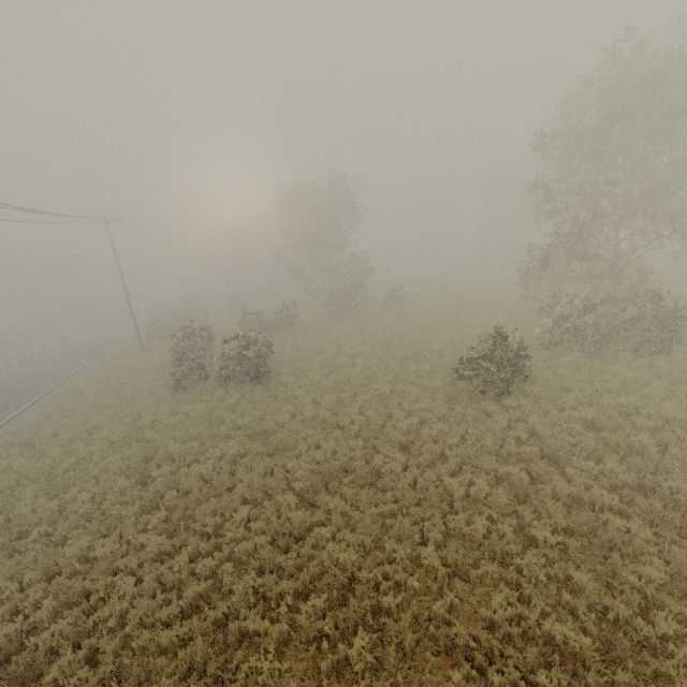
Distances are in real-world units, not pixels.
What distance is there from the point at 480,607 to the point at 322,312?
32236mm

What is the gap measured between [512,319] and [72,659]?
82.2ft

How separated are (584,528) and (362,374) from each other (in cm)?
1168

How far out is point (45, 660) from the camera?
678 cm

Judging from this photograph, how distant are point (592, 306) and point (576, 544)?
13.1 m

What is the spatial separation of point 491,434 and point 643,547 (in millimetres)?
4462

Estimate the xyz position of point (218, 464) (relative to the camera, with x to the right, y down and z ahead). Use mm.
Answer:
(-4539, 4384, 12469)

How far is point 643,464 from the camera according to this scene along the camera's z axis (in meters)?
9.35

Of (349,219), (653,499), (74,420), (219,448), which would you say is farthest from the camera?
(349,219)

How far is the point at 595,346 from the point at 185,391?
21.8m

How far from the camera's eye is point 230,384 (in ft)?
65.4

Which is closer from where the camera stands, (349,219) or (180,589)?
(180,589)

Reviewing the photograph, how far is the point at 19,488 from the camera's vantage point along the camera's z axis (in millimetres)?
12789

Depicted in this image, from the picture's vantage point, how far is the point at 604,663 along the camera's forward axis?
565 cm

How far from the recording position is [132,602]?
311 inches

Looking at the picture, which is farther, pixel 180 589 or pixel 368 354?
pixel 368 354

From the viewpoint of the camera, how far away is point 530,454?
10.1m

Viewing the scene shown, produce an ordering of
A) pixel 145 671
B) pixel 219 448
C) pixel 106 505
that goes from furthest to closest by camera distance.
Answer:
1. pixel 219 448
2. pixel 106 505
3. pixel 145 671

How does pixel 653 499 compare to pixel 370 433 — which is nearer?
pixel 653 499

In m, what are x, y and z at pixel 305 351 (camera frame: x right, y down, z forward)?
(-2.77, 0.58, 24.94)

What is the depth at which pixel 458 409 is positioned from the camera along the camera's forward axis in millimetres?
13156
